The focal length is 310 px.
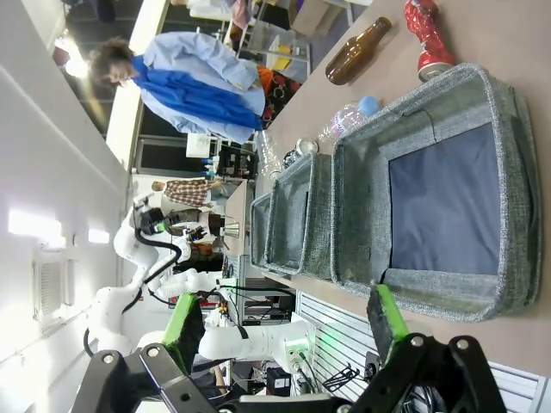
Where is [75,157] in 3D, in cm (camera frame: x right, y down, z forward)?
(-238.5, -65.2, 313.2)

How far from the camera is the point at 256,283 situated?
8.809ft

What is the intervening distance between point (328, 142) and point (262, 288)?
197.0 cm

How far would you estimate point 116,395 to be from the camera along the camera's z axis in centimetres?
8.2

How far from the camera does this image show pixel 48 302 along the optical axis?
93.47 inches

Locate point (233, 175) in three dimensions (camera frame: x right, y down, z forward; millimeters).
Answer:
(-666, -581, 4868)

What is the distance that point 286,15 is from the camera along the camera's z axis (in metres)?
2.890

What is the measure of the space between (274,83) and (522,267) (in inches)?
51.75

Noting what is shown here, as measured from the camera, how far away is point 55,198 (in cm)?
265.2

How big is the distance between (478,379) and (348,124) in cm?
50.1

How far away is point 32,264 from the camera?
212.3cm

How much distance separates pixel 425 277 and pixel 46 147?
318.2 cm

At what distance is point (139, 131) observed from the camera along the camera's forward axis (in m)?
5.421

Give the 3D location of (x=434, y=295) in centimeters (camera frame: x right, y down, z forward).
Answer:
(19.3, 10.1, 33.7)

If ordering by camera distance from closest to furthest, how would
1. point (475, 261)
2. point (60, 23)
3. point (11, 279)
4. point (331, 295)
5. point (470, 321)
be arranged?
point (470, 321) < point (475, 261) < point (331, 295) < point (11, 279) < point (60, 23)

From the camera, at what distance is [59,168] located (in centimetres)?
271.1

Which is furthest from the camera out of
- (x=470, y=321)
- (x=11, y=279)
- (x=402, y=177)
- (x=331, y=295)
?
(x=11, y=279)

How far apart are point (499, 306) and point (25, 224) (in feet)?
9.615

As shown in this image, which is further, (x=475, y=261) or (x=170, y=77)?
(x=170, y=77)

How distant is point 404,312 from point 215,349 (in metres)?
0.682

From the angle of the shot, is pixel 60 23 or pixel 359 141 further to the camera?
pixel 60 23

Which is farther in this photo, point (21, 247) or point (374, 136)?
point (21, 247)

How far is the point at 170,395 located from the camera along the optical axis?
7.6 centimetres
